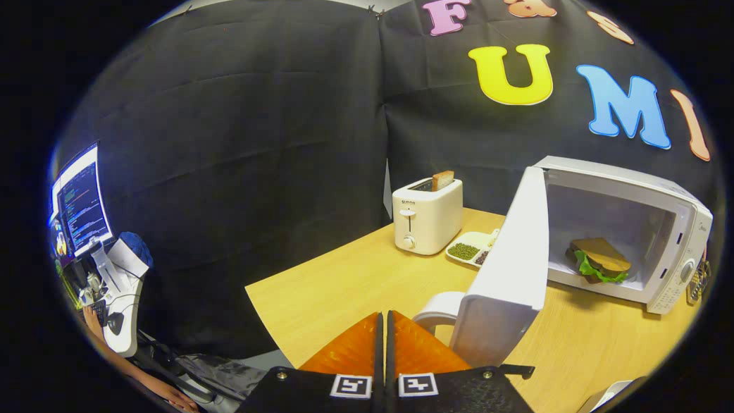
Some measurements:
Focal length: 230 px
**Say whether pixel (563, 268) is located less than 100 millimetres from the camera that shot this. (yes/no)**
No

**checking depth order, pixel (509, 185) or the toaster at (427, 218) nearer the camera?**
toaster at (427, 218)

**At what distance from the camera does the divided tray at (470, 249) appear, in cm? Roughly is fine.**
51

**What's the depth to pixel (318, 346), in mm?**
283

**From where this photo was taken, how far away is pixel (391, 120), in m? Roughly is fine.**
1.06

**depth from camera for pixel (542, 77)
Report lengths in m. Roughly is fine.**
0.48

